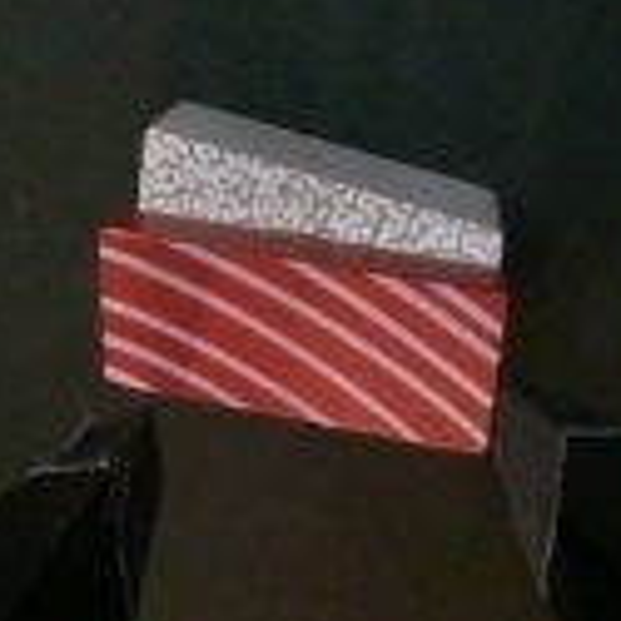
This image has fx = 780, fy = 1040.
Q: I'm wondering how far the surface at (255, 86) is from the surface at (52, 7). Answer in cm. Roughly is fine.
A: 4 cm
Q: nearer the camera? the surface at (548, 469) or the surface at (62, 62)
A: the surface at (548, 469)
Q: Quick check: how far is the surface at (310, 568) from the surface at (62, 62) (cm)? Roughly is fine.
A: 10 cm
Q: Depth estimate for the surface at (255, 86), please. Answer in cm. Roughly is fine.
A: 15 cm
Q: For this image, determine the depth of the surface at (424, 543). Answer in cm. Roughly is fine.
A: 17 cm
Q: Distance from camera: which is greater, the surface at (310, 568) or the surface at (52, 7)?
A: the surface at (310, 568)
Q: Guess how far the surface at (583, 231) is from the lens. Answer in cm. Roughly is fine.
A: 14 cm
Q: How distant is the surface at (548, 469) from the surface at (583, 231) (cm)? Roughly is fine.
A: 4 cm
